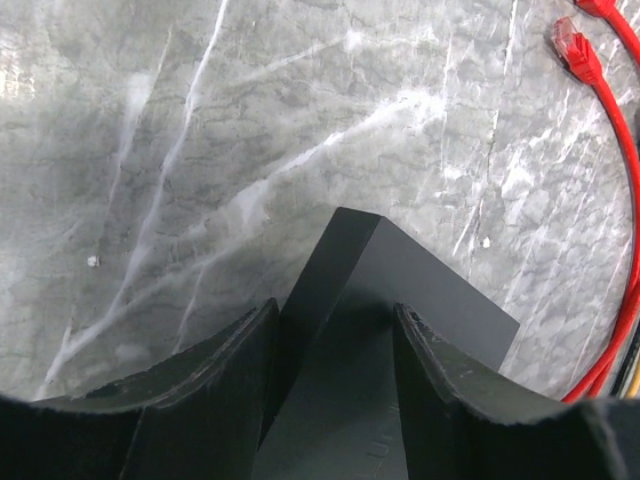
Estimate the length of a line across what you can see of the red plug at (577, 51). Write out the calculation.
Actual span ≈ 1.4 cm
Edges: (565, 61), (590, 43)
Apparent span = √((590 - 565)² + (61 - 43)²) = 31 px
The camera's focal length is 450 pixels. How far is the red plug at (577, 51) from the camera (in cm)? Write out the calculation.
Distance from the camera = focal length × actual span / apparent span = 450 × 1.4 / 31 = 20.3 cm
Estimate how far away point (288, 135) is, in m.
0.14
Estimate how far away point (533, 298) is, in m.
0.25
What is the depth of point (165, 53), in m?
0.12
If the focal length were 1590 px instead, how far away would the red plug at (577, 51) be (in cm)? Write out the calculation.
Distance from the camera = focal length × actual span / apparent span = 1590 × 1.4 / 31 = 71.8 cm
